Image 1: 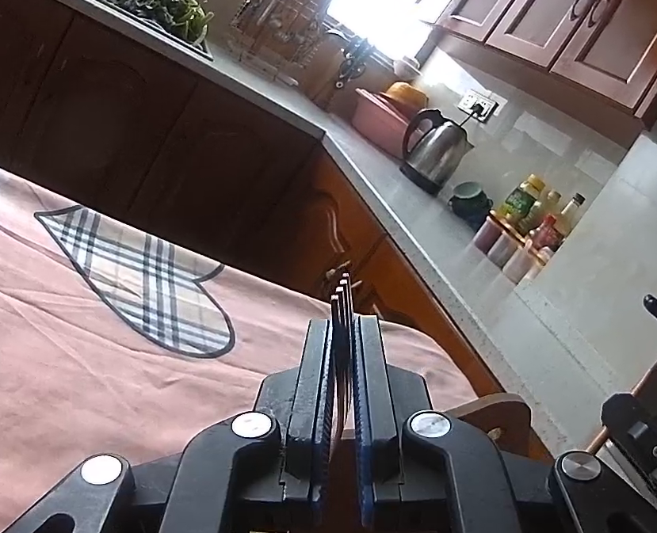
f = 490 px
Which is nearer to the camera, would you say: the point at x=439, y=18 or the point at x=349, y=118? point at x=439, y=18
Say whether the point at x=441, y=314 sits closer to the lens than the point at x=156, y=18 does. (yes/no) Yes.
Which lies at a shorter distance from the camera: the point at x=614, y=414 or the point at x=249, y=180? point at x=614, y=414
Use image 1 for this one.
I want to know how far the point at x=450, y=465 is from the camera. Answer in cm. 7.2
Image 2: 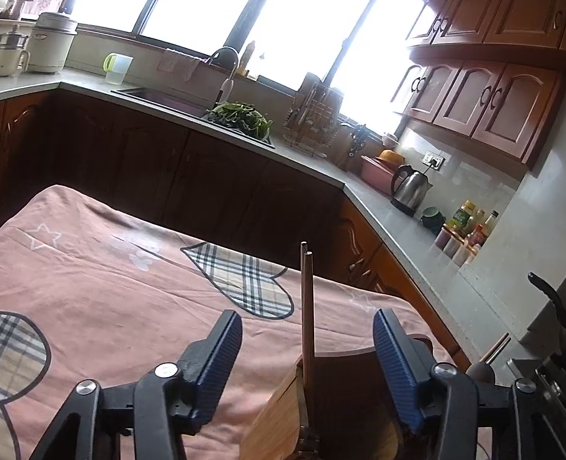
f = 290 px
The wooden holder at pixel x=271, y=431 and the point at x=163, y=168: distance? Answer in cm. 119.3
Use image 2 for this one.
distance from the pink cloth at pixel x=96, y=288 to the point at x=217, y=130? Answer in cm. 95.3
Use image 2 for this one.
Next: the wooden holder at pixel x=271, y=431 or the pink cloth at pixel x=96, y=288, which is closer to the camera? wooden holder
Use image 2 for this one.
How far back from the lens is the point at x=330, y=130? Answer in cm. 156.5
